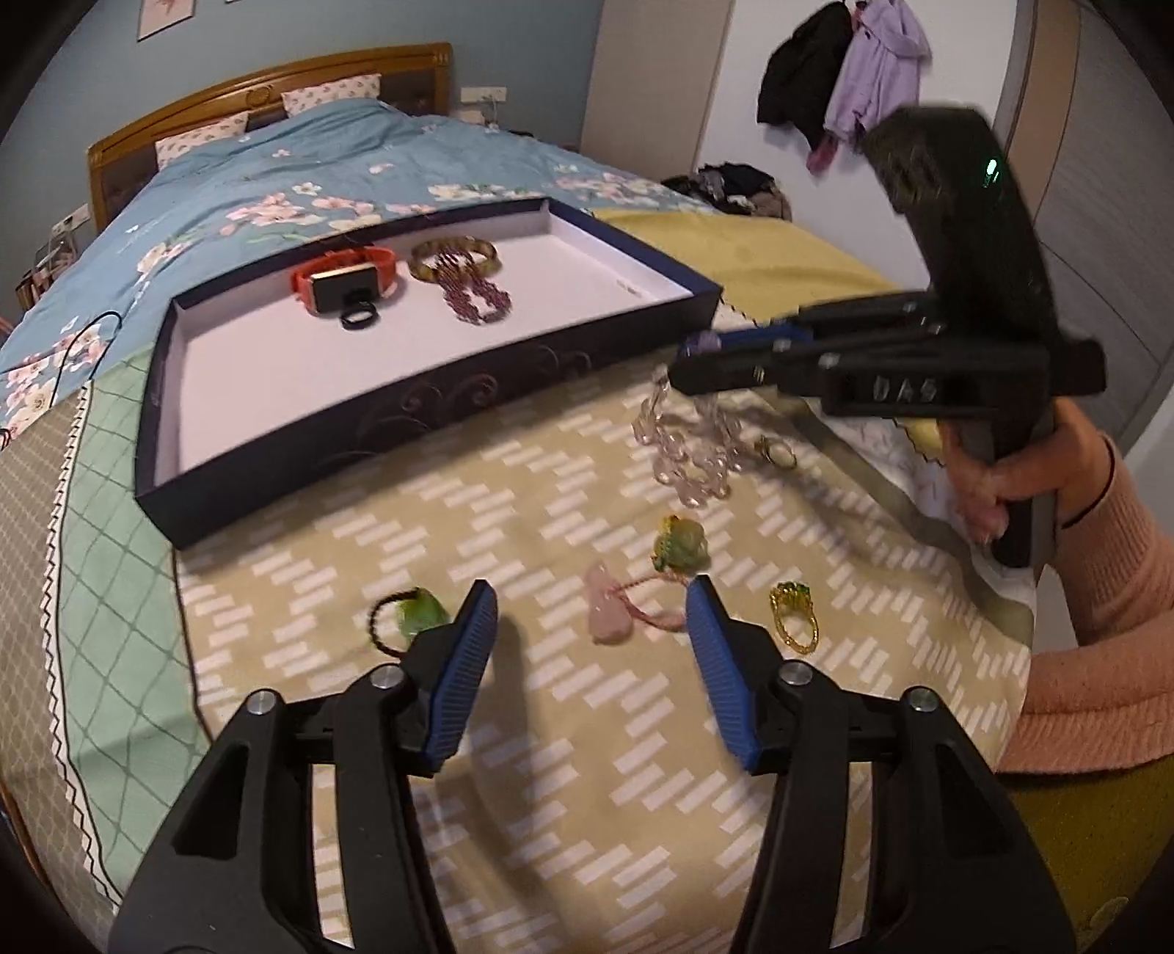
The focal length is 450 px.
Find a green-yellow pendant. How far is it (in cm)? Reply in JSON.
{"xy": [678, 547], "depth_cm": 15.0}
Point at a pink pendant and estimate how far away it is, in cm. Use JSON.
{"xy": [608, 609], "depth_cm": 13.8}
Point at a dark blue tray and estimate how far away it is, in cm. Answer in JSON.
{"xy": [439, 382], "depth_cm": 15.9}
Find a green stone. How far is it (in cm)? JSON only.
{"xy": [795, 616], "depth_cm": 14.3}
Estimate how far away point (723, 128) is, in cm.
149.3
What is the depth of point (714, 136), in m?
1.555
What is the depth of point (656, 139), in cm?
179.1
